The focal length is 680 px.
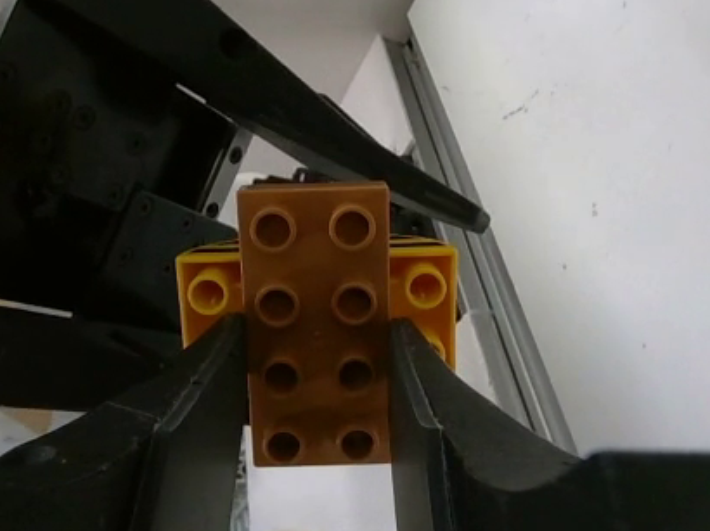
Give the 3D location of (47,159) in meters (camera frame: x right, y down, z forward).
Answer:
(-0.074, -0.025, 0.161)

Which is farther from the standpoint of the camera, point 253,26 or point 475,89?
point 253,26

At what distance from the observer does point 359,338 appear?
14.4cm

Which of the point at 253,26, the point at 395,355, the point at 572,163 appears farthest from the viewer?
the point at 253,26

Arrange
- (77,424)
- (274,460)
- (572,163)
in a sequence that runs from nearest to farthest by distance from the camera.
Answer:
(77,424), (274,460), (572,163)

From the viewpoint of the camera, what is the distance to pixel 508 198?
0.499 m

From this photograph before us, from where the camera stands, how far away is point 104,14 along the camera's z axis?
0.146 meters

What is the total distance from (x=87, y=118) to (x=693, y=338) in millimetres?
298

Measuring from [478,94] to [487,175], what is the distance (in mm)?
80

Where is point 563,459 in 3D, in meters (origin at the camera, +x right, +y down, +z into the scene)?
(0.022, 0.020, 0.072)

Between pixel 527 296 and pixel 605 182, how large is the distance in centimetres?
9.3

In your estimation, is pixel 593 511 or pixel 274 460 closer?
pixel 593 511

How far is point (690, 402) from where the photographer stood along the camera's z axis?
1.087 feet

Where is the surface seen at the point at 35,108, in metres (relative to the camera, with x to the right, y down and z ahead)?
(-0.074, -0.037, 0.155)

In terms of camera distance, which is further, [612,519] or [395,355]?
[395,355]

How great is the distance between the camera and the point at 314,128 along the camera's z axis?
0.170 metres

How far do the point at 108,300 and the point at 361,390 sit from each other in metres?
0.086

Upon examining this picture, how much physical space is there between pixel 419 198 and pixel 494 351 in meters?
0.322

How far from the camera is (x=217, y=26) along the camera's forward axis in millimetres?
161

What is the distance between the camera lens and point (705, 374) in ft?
1.069

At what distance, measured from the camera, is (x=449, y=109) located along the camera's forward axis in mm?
606

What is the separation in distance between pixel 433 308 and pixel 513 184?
1.195 feet

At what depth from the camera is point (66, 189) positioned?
0.167 meters
